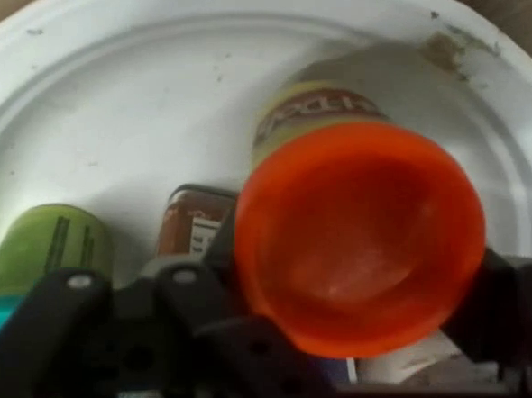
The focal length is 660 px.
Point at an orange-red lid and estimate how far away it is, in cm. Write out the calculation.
Location: (361, 212)
Edges: (234, 247), (484, 231)
Span in the image = √((484 - 234)² + (247 - 231)²) = 251 px
Actual span ≈ 5.2 cm
Depth = focal length × actual span / span in the image = 660 × 5.2 / 251 = 13.7 cm
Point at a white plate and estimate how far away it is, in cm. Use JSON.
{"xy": [87, 111], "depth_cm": 19.9}
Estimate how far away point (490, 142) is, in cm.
18.7
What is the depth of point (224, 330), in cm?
9.9
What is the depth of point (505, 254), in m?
0.13
